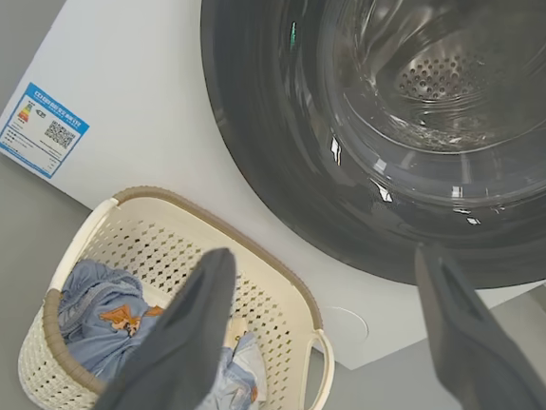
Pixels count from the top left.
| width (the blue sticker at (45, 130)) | 6.8cm |
